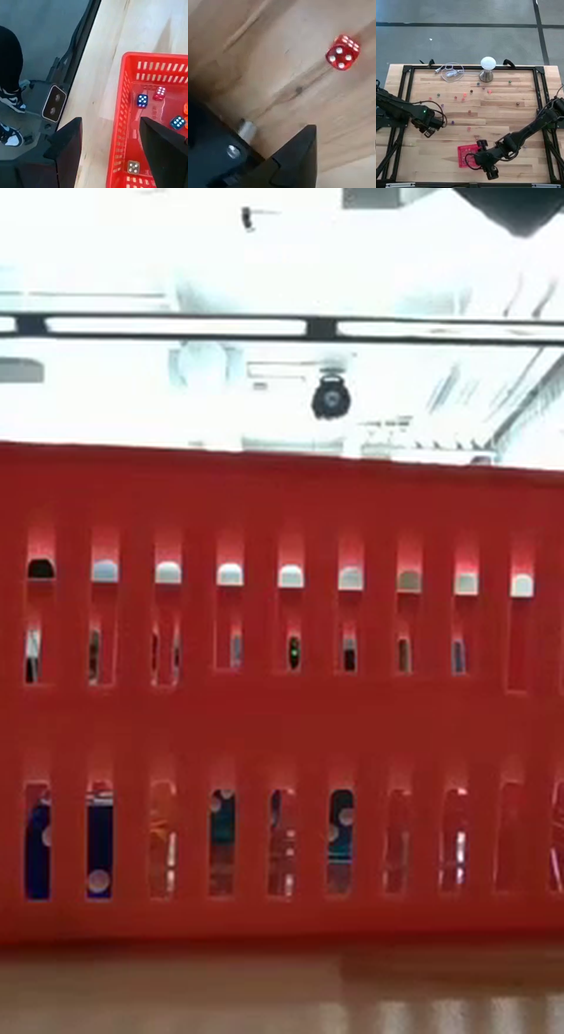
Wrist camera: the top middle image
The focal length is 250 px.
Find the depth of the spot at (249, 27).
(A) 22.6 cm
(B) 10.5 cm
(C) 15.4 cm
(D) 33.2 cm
(C) 15.4 cm
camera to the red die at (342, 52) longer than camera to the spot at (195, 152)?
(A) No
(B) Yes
(A) No
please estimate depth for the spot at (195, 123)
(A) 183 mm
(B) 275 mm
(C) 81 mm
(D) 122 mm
(A) 183 mm
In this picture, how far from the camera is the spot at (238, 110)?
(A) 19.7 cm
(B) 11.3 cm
(A) 19.7 cm
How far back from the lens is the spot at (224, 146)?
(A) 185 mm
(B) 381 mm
(A) 185 mm
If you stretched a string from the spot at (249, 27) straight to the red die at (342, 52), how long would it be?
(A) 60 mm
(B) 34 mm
(A) 60 mm
